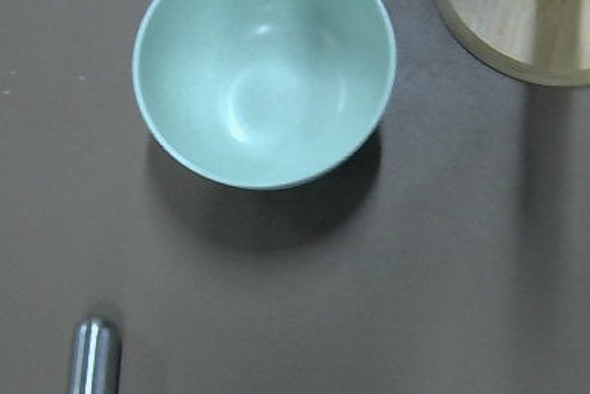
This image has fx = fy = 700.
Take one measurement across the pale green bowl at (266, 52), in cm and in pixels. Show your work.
Actual size ≈ 13.3 cm
Edge pixels: (133, 64), (394, 64)
Apparent size = 394 − 133 = 261 px
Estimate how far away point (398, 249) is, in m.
0.388
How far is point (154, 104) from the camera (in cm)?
36.5
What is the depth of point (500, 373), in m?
0.370
